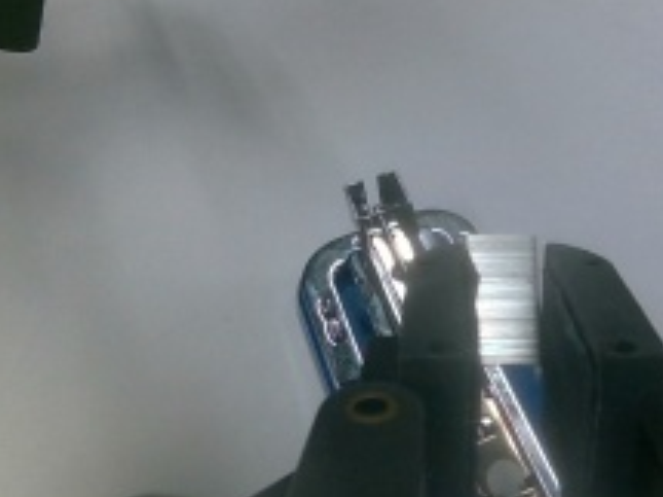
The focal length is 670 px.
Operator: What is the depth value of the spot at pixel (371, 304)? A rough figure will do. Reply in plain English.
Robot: 7 inches from the camera.
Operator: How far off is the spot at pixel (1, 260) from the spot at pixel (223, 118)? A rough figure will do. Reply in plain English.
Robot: They're about 4 inches apart.
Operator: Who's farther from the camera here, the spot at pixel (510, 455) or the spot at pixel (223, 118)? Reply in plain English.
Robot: The spot at pixel (223, 118), by depth.
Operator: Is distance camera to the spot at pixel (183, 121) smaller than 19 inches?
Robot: Yes.
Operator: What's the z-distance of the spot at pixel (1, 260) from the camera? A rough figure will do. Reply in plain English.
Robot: About 10 inches from the camera.
